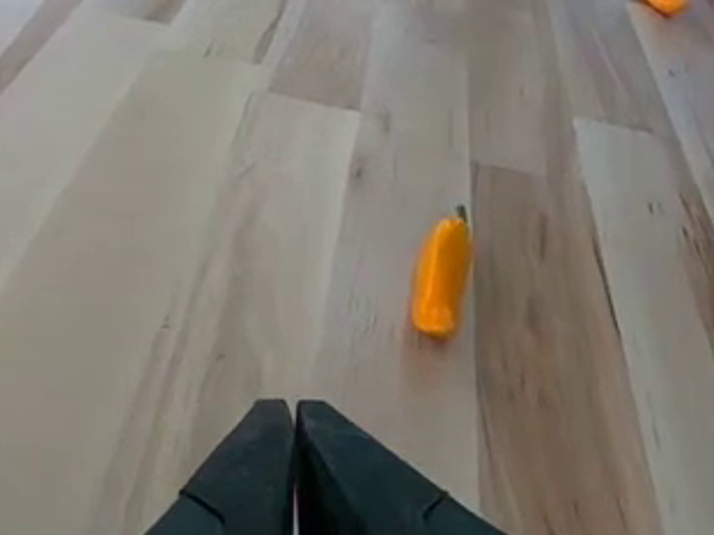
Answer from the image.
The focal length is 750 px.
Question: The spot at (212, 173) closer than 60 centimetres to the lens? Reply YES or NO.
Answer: YES

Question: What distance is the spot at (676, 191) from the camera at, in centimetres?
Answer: Maybe 30.4 centimetres.

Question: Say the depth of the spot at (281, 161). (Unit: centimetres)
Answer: Estimated at 26.8 centimetres.

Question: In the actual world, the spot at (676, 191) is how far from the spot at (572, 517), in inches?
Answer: Straight line: 6.4 inches.

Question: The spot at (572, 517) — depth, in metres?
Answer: Its depth is about 0.183 metres.

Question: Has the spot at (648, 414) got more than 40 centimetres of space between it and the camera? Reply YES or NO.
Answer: NO

